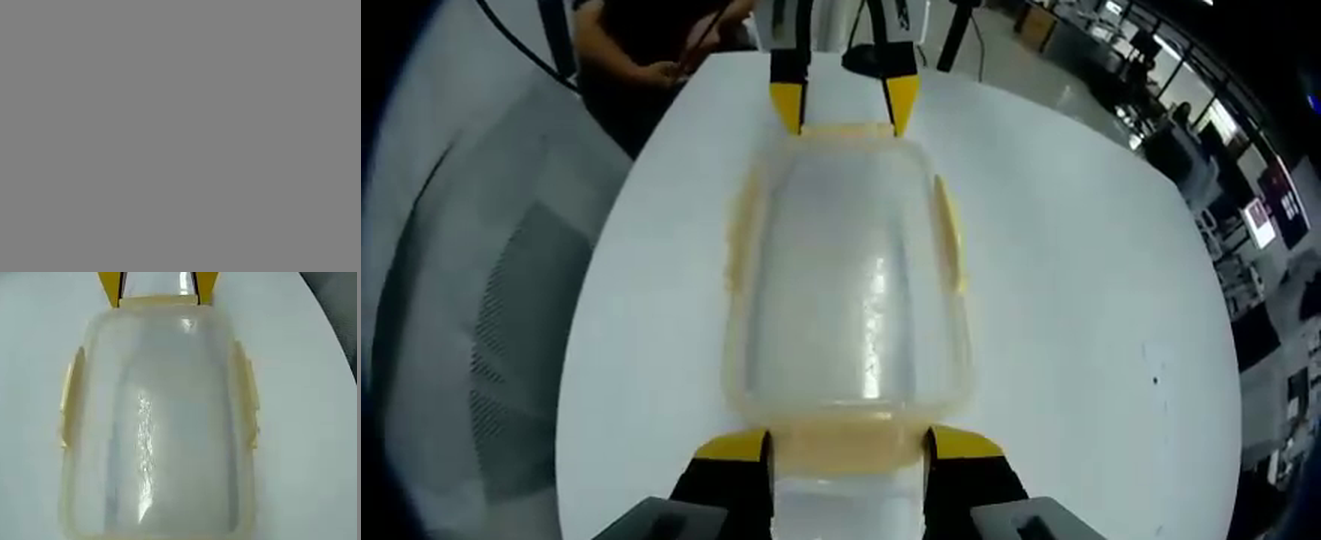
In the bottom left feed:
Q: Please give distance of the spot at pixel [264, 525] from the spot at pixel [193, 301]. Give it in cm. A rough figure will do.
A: About 19 cm.
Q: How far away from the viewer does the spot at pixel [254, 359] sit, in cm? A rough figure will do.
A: Close to 25 cm.
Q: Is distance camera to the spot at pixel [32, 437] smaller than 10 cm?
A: no
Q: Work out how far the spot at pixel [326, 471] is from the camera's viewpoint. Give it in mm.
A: It's 186 mm away.
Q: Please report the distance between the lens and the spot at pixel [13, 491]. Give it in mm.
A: The spot at pixel [13, 491] sits about 205 mm away.
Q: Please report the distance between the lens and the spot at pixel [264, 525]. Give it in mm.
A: Its depth is about 172 mm.
